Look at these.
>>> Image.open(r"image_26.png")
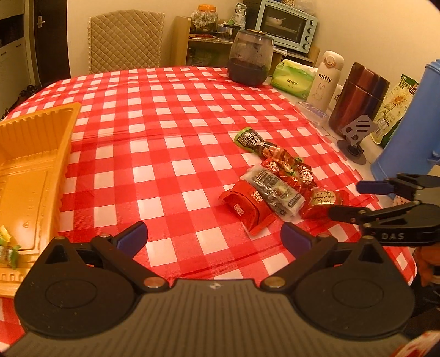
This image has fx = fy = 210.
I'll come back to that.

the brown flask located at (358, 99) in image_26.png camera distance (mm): 386
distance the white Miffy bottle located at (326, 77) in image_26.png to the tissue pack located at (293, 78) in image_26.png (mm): 140
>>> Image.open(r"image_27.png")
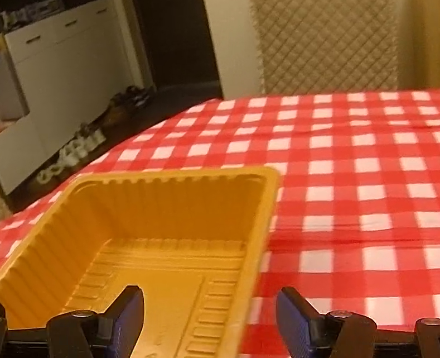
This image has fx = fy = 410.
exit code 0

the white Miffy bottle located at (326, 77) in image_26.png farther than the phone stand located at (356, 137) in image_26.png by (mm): 85
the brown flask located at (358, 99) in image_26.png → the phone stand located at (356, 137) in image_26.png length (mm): 114
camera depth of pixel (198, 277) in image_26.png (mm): 180
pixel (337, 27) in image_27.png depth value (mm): 1141
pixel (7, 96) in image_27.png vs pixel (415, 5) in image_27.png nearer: pixel (415, 5) in image_27.png
